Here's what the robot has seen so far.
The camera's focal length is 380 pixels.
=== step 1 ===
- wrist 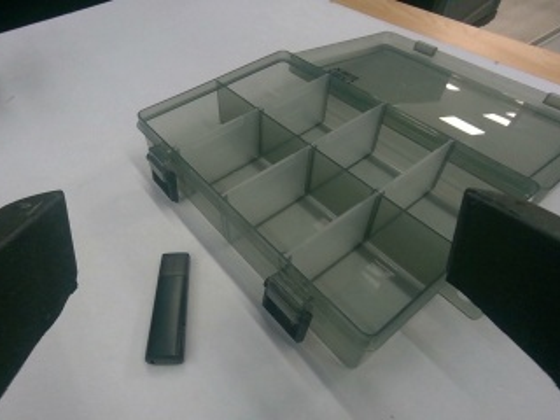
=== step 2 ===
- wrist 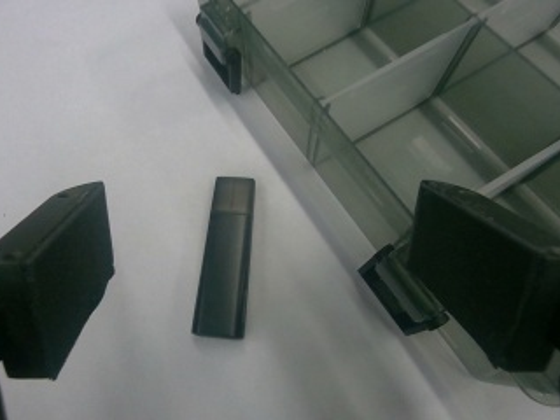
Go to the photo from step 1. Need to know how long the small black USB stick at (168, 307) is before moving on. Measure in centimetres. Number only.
6.1

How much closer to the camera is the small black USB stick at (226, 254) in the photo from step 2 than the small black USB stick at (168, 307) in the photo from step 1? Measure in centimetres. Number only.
5.4

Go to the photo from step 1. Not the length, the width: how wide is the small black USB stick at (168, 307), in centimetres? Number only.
1.7

